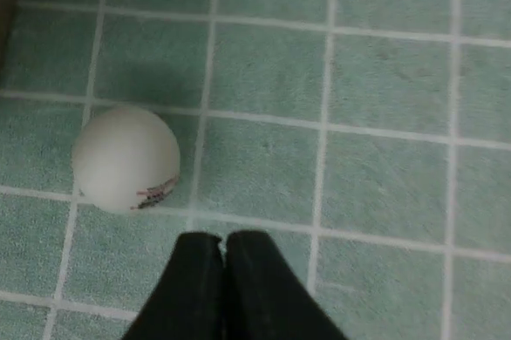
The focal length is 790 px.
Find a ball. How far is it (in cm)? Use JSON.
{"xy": [126, 158], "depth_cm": 28.2}
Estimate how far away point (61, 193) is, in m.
0.321
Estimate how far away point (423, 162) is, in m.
0.308
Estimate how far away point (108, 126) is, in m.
0.288
